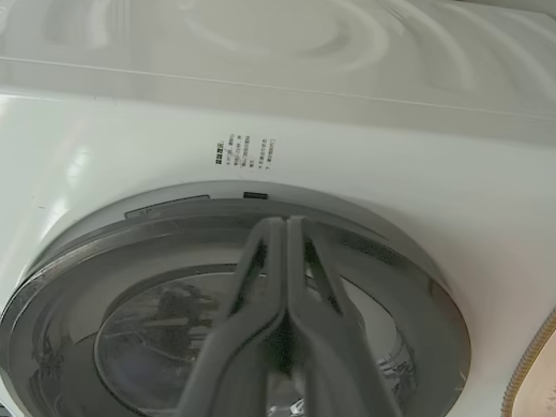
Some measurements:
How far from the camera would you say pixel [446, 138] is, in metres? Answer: 0.416 metres.
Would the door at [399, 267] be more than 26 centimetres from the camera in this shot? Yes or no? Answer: Yes.
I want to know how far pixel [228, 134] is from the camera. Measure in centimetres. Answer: 40.8 centimetres.
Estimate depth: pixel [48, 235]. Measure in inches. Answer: 18.3 inches.
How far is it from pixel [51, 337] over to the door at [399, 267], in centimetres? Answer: 32.8 centimetres.
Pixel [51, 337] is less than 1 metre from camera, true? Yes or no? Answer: Yes.
